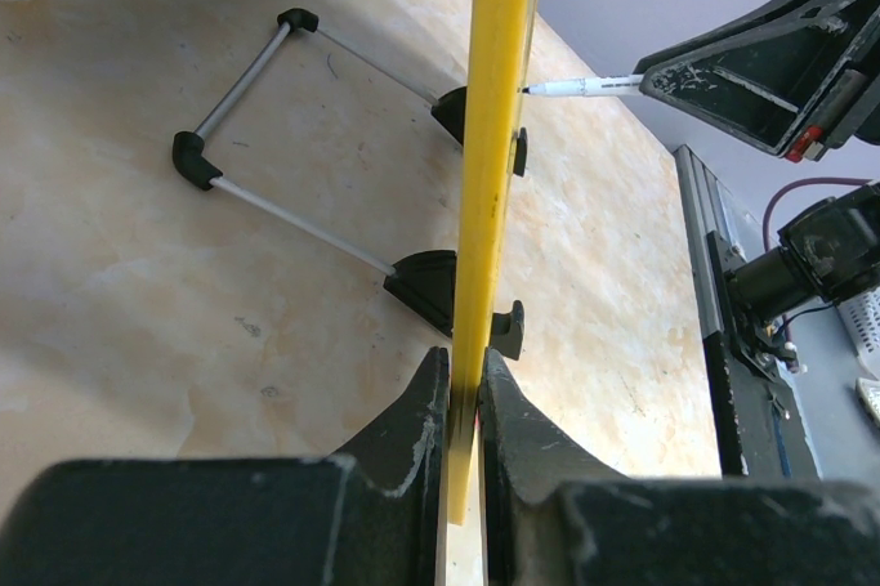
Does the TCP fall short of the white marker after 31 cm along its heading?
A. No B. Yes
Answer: A
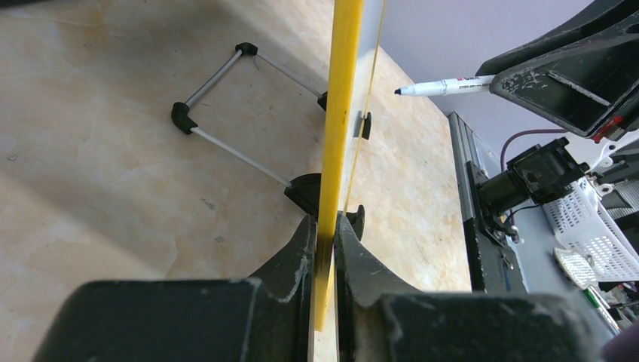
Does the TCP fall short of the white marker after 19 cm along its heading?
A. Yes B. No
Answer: B
